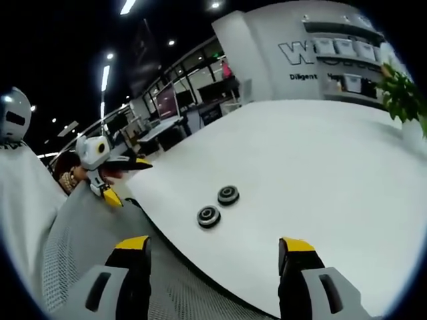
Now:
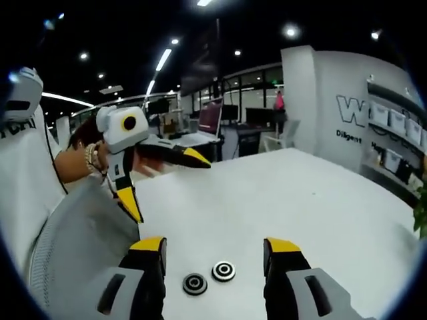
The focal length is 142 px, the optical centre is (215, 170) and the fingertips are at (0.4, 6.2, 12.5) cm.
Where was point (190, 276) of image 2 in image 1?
[201, 210]
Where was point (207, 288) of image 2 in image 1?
[220, 216]
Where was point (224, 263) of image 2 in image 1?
[226, 187]
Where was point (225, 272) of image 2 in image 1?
[228, 193]
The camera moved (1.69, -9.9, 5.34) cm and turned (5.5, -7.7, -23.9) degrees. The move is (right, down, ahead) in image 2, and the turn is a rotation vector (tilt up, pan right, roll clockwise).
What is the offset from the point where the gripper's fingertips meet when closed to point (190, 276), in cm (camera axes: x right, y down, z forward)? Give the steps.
Match in image 1: (201, 210)
Lens distortion: too large to triangulate
Depth ~ 19.6 cm
Right of the camera ~ -4.4 cm
Down from the camera ~ 18.8 cm
From the fingertips = (right, down, depth) - fingertips = (-4.4, 18.8, 19.6) - (0.4, 6.2, 12.5) = (-4.8, 12.6, 7.1) cm
Between the fingers? no
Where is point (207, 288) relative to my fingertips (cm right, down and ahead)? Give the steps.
Match in image 1: (220, 216)
Lens distortion: too large to triangulate
Depth ~ 18.7 cm
Right of the camera ~ -1.5 cm
Down from the camera ~ 21.1 cm
From the fingertips = (right, down, depth) - fingertips = (-1.5, 21.1, 18.7) - (0.4, 6.2, 12.5) = (-1.9, 14.9, 6.2) cm
Between the fingers? no
